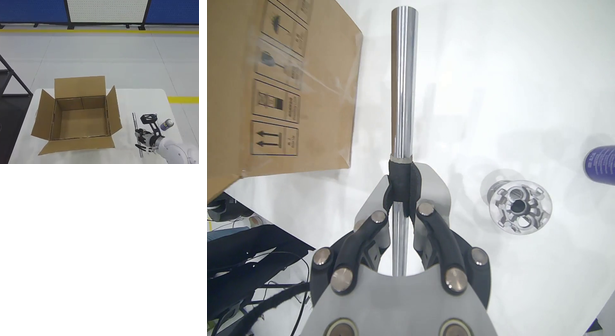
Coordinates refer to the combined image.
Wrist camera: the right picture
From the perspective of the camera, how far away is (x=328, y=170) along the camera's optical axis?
1.014 ft

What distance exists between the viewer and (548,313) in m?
0.19

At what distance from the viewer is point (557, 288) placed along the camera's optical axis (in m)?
0.18

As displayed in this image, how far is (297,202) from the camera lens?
1.153 feet

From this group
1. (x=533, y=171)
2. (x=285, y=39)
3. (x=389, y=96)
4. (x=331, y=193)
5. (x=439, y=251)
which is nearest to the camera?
(x=439, y=251)

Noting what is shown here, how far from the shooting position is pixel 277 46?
142 millimetres

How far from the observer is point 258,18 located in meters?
0.12

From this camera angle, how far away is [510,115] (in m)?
0.19

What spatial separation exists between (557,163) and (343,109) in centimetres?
30.8

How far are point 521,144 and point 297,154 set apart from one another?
0.28 meters

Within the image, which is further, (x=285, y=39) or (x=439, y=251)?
(x=285, y=39)

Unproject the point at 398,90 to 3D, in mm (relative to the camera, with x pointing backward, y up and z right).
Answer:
(-90, 47, -2)

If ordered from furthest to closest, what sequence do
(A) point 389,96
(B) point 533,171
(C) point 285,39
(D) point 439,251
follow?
(A) point 389,96 > (B) point 533,171 > (C) point 285,39 > (D) point 439,251

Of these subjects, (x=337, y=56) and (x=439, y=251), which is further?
(x=337, y=56)

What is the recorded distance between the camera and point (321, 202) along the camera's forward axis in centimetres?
32.5

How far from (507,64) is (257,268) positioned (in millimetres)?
1161

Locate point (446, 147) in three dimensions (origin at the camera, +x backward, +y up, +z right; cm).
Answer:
(-22.1, 3.2, 6.6)

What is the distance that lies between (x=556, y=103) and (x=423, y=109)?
0.556 feet

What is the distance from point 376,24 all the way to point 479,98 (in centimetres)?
20.8

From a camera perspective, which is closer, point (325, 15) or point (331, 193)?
point (325, 15)

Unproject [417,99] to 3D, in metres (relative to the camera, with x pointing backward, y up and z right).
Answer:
(-0.228, 0.106, 0.024)

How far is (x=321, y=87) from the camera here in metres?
0.20

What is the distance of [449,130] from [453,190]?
0.09 metres
